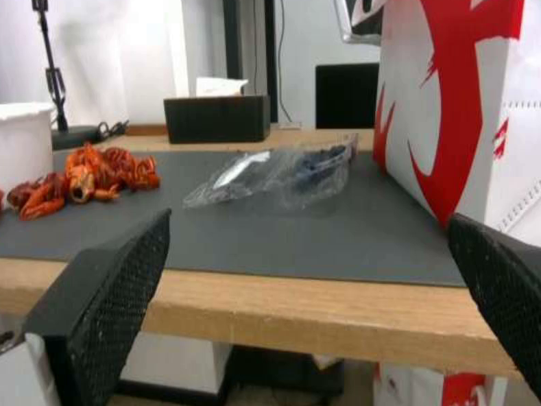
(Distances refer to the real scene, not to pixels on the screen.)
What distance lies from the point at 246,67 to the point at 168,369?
0.86 metres

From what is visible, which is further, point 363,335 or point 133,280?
point 363,335

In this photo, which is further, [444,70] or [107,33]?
[107,33]

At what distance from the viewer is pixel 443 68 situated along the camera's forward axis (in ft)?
0.97

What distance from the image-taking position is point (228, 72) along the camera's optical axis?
1038 mm

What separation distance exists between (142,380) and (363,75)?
244.9 centimetres

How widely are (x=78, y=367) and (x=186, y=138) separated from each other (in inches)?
29.37

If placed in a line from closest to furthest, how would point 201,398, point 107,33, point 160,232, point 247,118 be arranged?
1. point 160,232
2. point 247,118
3. point 107,33
4. point 201,398

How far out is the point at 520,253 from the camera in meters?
0.09

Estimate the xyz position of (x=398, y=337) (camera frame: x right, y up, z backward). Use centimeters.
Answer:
(8.4, -6.6, -21.6)

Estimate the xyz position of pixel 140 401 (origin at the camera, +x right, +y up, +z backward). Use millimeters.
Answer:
(-479, -552, -1234)

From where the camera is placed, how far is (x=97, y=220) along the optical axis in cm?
39.9

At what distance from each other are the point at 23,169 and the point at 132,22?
21.73 inches

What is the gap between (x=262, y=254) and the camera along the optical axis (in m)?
0.31

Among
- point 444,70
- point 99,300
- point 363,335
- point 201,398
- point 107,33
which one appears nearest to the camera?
point 99,300

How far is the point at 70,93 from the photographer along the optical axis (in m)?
1.01

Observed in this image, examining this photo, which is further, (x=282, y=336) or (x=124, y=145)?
(x=124, y=145)

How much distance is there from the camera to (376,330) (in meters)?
0.22

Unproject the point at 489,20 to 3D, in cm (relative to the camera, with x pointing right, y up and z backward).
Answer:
(16.3, 10.2, -24.1)

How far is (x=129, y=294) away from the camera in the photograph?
0.09m

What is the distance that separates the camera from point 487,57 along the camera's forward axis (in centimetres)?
24.5

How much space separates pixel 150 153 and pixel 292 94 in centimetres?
259.1

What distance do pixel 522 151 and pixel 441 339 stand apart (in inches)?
5.13
